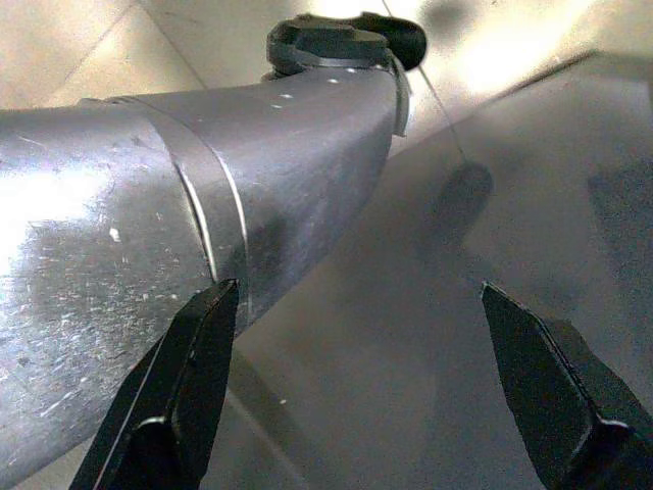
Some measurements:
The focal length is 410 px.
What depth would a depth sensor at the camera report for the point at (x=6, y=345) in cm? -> Looking through the camera, the point at (x=6, y=345) is about 8.6 cm away.
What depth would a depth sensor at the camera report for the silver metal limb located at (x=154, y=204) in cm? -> Looking through the camera, the silver metal limb located at (x=154, y=204) is about 10.4 cm away.
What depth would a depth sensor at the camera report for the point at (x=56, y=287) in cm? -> Looking through the camera, the point at (x=56, y=287) is about 9.1 cm away.
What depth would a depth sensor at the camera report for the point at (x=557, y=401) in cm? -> Looking through the camera, the point at (x=557, y=401) is about 7.7 cm away.
